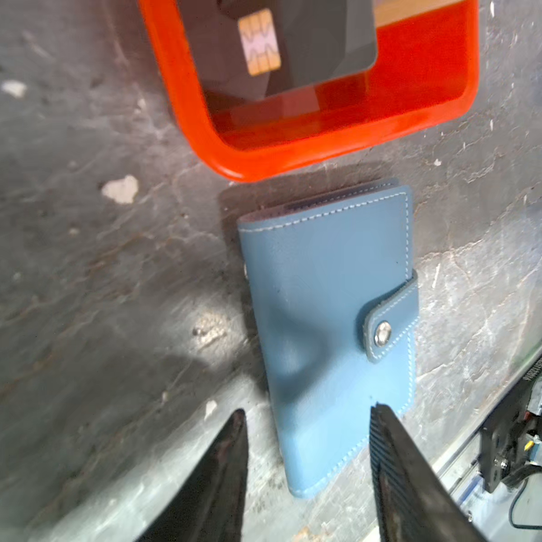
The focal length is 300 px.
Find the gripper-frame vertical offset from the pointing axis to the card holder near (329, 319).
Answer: up 0.020 metres
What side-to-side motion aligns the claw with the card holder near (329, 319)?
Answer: right 0.007 metres
